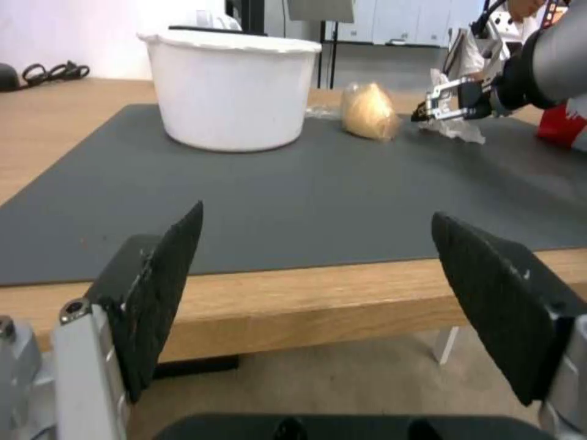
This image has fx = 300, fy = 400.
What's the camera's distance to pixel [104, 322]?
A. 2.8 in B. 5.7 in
A.
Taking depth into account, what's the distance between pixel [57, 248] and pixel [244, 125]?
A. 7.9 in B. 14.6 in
A.
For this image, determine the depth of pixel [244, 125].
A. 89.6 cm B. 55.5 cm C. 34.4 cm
C.
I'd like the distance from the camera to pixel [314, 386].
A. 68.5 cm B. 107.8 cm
B.
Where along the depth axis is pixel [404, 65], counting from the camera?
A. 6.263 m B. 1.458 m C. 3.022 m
C.
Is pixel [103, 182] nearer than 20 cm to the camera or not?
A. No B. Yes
A.
